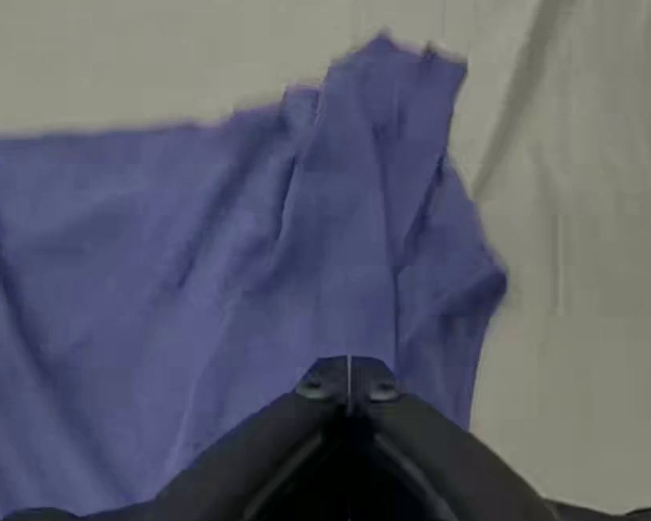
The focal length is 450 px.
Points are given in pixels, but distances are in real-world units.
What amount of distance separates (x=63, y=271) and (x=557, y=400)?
300mm

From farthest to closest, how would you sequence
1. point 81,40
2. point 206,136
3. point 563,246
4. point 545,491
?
point 81,40
point 206,136
point 563,246
point 545,491

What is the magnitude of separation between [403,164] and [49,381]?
0.838 feet

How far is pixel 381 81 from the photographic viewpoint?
11.77 inches

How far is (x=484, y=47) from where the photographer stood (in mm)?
311

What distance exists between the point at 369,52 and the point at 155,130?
0.173 metres

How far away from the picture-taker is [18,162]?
0.320 metres

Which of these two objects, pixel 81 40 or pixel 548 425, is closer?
pixel 548 425

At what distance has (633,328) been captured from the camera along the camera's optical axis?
0.215 m

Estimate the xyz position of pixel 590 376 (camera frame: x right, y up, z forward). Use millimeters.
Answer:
(138, -68, 211)

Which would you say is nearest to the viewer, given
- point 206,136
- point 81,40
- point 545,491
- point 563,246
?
point 545,491

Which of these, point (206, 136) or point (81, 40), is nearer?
point (206, 136)

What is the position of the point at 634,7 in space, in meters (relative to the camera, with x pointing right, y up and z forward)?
(0.299, 0.226, 0.313)

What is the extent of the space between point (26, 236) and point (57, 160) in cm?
6.9

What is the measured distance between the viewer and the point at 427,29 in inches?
12.89

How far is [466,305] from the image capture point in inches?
9.24

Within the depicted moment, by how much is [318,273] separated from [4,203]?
10.32 inches

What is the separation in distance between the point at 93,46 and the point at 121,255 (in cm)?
26.3

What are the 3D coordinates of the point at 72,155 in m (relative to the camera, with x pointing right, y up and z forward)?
(-0.200, 0.074, 0.312)

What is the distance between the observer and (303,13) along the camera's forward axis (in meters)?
0.355

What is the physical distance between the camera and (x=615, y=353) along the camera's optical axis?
0.698ft

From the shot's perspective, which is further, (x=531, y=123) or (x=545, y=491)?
(x=531, y=123)

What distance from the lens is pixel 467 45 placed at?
1.030 ft
